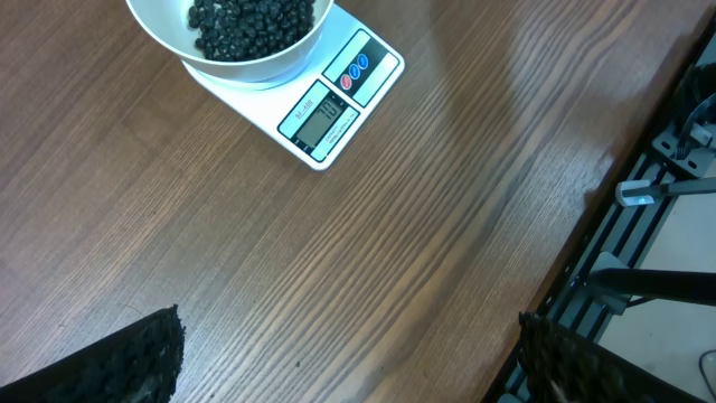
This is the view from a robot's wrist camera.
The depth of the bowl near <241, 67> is 28 cm.
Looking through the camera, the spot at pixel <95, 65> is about 36 cm away.
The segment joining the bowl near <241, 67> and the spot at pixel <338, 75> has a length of 11 cm.
